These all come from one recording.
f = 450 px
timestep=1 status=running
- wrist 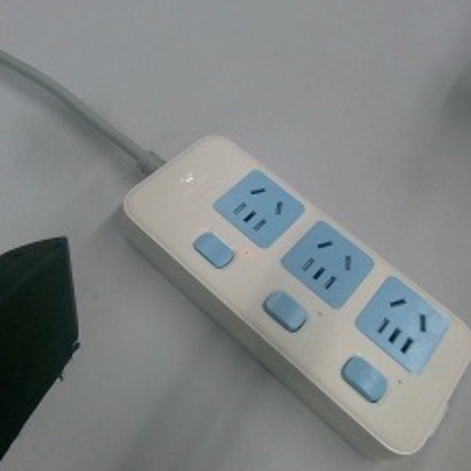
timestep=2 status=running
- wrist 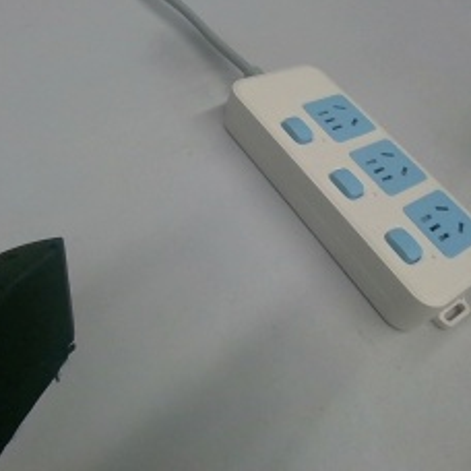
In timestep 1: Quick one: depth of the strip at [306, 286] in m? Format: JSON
{"value_m": 0.201}
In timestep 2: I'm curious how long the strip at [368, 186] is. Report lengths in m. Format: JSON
{"value_m": 0.167}
